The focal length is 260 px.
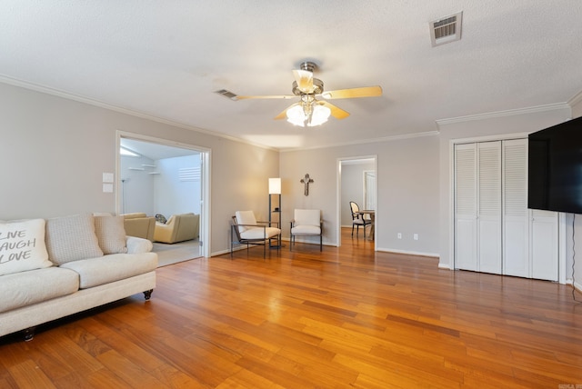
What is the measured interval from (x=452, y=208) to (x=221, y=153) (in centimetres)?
414

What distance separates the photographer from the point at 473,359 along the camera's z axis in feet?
6.07

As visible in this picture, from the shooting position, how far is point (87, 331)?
2.24 meters

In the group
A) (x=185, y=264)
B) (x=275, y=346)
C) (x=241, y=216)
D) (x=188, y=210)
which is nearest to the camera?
(x=275, y=346)

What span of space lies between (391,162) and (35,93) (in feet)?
17.8

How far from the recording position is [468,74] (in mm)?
2572

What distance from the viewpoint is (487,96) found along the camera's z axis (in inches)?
123

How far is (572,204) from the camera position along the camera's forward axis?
2.68 meters

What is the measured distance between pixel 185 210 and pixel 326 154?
450cm

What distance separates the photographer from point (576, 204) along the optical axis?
264 centimetres

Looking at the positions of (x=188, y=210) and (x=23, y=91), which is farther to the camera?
(x=188, y=210)

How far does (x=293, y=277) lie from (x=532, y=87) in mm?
3607

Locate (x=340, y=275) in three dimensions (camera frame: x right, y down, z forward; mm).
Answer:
(712, 1170, 3764)

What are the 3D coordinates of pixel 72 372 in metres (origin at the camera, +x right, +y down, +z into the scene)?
(-1.43, 1.16, 1.71)

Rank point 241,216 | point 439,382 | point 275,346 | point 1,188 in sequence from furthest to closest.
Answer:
point 241,216, point 1,188, point 275,346, point 439,382

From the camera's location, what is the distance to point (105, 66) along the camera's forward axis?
2.45 metres

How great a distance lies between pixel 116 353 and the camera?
1.92 m

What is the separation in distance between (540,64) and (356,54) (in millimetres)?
1708

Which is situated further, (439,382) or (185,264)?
(185,264)

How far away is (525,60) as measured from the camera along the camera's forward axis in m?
2.30

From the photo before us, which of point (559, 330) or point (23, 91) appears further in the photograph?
point (23, 91)

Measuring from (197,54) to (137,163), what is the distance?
702 centimetres

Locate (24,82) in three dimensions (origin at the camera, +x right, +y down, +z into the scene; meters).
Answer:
(-2.81, -1.18, 2.76)
